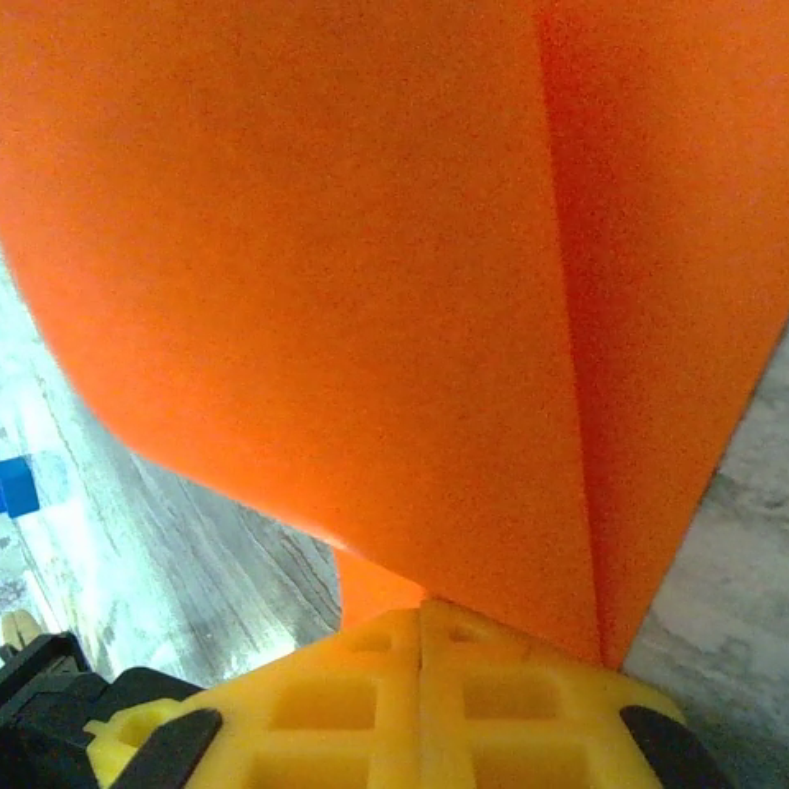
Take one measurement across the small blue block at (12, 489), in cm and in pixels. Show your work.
Physical span ≈ 4.2 cm
Opposite edges: (5, 459), (19, 515)
Apparent span = sqrt((19 - 5)^2 + (515 - 459)^2) = 58 px
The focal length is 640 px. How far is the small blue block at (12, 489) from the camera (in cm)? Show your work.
Depth = focal length * physical span / apparent span = 640 * 4.2 / 58 = 46.3 cm
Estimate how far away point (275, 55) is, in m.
0.078
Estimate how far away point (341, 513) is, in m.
0.095
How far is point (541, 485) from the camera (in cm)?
7.0
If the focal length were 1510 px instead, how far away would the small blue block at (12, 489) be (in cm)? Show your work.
Depth = focal length * physical span / apparent span = 1510 * 4.2 / 58 = 109.3 cm
